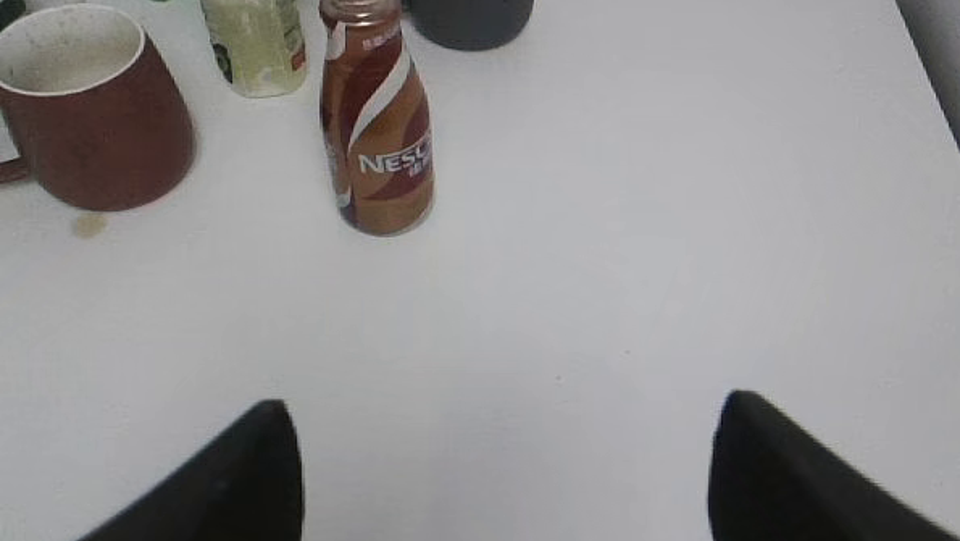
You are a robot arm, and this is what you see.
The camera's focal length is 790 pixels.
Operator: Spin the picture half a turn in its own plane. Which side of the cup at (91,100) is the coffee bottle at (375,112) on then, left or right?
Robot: left
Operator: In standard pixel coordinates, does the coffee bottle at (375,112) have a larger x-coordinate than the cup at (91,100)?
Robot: yes
